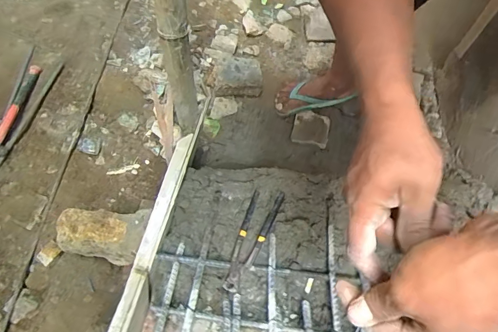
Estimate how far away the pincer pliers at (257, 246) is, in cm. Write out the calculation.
Edge pixels: (282, 191), (227, 291)
True size parallel to the image plane ≈ 23.0 cm
Size in the image = √((282 - 227)² + (291 - 191)²) = 114 px
Focal length ≈ 370 px
Distance from the camera = focal length × true size / size in the image = 370 × 23.0 / 114 = 74.6 cm
